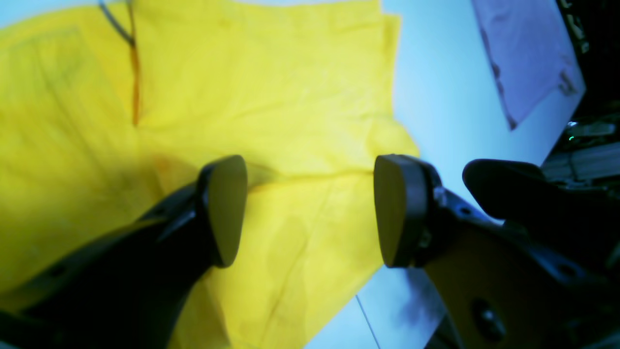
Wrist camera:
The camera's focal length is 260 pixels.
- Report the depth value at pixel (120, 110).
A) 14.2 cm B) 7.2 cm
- A
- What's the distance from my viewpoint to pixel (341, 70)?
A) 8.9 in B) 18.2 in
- A
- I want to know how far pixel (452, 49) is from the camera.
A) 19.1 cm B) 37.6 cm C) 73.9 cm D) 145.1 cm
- B
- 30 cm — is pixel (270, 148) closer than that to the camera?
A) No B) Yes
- B
